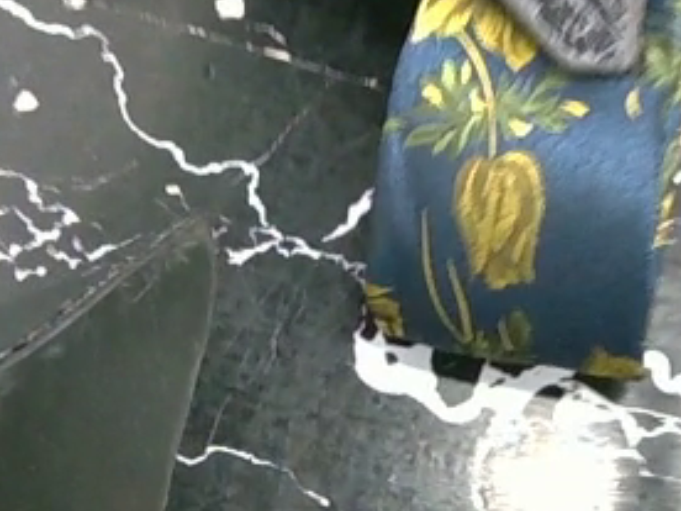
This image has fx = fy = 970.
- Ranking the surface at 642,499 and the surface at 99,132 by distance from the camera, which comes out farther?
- the surface at 99,132
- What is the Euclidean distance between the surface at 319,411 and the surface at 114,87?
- roughly 8.5 centimetres
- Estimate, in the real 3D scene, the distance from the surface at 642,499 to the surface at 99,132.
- roughly 13.6 centimetres
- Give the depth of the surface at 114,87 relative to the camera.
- roughly 22.0 centimetres
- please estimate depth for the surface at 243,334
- roughly 20.0 centimetres
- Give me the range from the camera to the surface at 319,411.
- roughly 19.4 centimetres
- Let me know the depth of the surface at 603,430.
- roughly 18.6 centimetres
